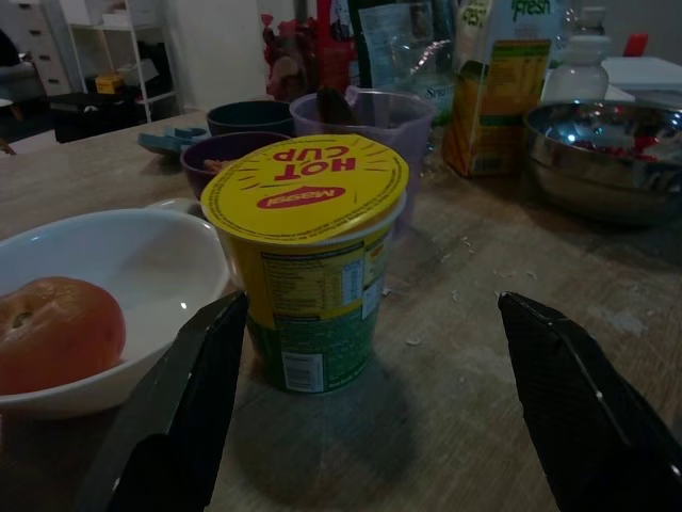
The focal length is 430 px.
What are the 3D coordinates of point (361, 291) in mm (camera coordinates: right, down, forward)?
(10, 14, 205)

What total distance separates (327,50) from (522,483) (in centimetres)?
58.7

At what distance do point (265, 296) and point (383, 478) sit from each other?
101 mm

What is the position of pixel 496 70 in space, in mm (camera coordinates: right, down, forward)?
(150, -187, 408)

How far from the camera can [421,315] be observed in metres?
0.294

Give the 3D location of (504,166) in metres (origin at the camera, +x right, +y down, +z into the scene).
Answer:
(0.183, -0.108, 0.475)

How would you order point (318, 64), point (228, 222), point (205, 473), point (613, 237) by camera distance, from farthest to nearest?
point (318, 64) → point (613, 237) → point (228, 222) → point (205, 473)

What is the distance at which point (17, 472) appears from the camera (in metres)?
0.205

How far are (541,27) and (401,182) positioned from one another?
0.309 metres

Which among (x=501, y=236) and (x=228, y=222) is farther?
(x=501, y=236)

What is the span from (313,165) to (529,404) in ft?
0.524

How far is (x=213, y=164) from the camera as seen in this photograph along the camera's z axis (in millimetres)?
359

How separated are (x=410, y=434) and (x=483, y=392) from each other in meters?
0.052

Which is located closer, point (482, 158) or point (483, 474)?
point (483, 474)

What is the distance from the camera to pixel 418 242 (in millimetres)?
369

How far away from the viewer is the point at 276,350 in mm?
221

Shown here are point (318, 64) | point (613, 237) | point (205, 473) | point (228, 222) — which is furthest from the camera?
point (318, 64)

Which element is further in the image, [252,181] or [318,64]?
[318,64]

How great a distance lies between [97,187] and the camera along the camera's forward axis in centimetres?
48.5

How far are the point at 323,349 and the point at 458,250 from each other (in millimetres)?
187

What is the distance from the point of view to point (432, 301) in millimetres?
305

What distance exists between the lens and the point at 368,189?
0.194 metres

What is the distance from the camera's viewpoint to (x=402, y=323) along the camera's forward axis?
28.6 centimetres
